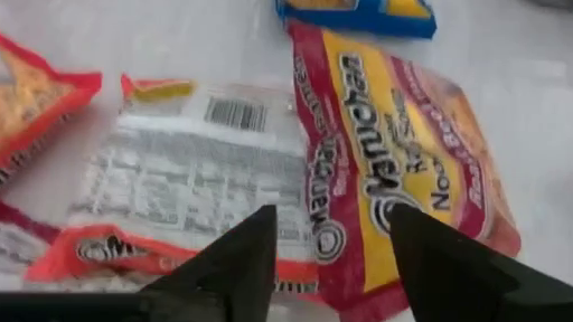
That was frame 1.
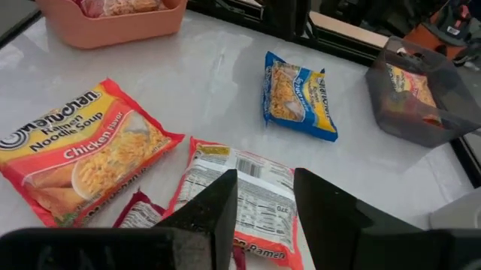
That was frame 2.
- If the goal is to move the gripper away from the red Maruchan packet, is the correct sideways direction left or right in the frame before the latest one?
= left
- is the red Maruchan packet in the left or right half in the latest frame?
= left
